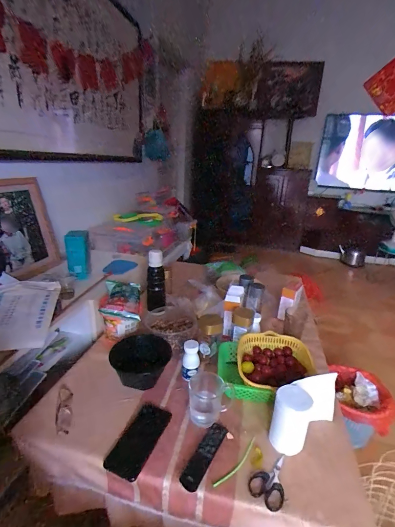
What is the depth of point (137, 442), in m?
0.606
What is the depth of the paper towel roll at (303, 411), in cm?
63.2
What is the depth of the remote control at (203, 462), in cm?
57.3
